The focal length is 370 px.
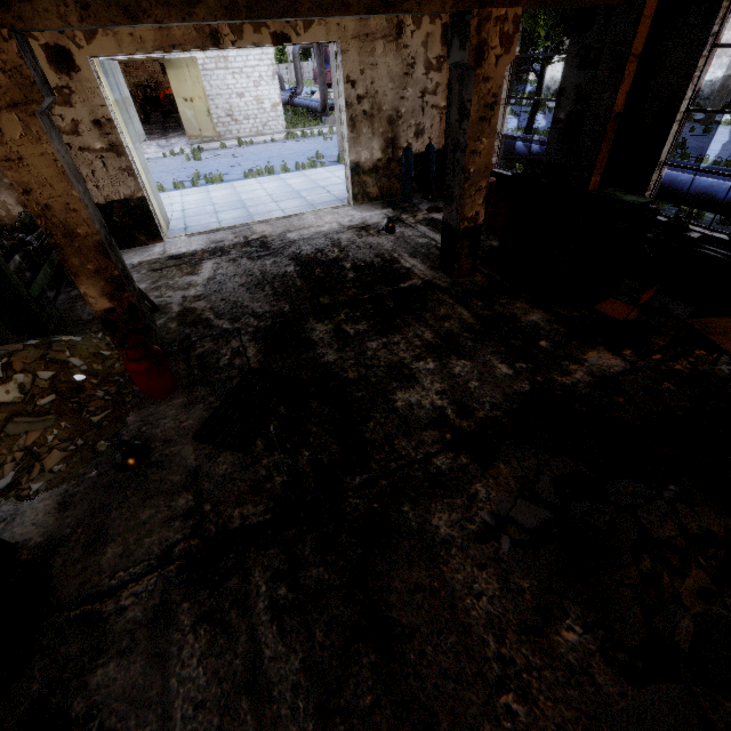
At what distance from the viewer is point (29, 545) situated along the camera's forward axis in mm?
3662

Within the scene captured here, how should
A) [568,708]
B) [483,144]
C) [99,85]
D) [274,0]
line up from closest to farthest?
[568,708], [274,0], [483,144], [99,85]

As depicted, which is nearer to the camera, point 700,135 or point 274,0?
point 274,0

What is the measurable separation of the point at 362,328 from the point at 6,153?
4744 millimetres

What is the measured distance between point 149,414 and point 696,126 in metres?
27.2

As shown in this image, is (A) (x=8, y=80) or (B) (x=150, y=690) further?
(A) (x=8, y=80)

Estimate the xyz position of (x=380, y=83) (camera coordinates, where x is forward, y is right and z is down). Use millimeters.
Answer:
(9875, 417, -7607)

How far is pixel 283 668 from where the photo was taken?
2795 millimetres

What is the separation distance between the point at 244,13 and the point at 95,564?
5.99 metres

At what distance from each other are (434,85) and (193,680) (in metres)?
13.3

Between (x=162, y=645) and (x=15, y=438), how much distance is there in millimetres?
3468

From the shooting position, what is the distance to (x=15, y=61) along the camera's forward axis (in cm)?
356

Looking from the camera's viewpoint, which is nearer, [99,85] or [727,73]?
[99,85]

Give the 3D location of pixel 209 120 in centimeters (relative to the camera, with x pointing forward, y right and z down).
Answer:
(2222, -948, -1489)

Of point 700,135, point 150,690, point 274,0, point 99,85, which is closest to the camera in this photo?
point 150,690

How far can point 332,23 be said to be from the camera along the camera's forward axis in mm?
8758

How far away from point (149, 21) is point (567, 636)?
698 centimetres

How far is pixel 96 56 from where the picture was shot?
7.78 metres

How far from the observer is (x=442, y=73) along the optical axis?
10328 millimetres

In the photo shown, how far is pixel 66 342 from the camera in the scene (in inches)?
228

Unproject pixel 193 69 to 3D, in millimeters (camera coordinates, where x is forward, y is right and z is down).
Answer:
(20703, -9737, -16789)

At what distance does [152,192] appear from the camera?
9992 mm

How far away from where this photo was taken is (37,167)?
13.3 feet
